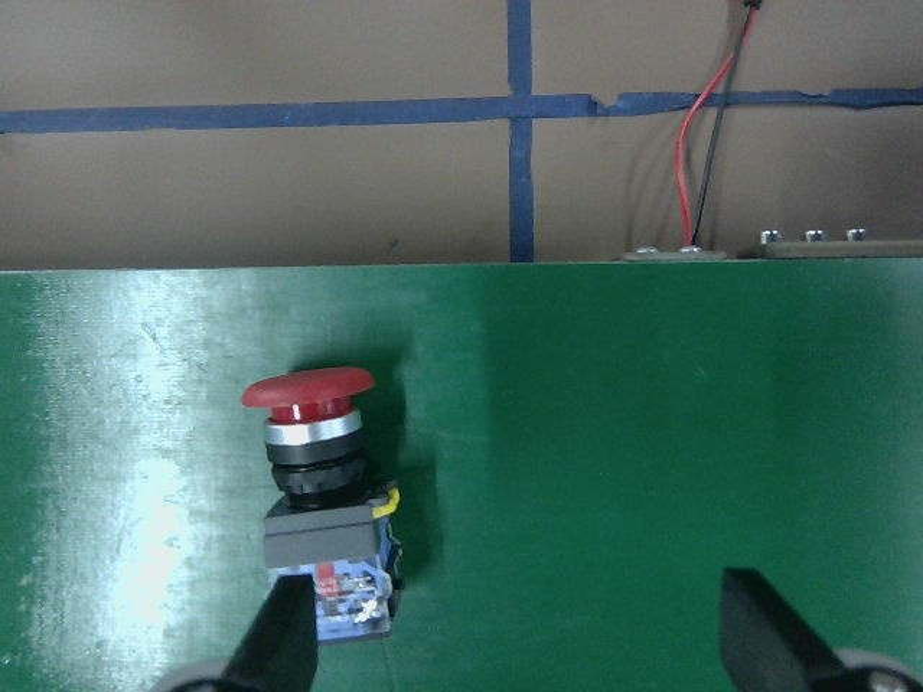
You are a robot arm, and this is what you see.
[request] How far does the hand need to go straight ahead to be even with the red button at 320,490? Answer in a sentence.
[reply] Looking down the gripper's axis, the fingertips are behind the red button at 320,490 by 1.8 in.
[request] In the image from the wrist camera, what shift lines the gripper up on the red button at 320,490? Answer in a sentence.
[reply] For a straight-on approach to the red button at 320,490, shift the end effector 2.2 in left and 0.3 in up.
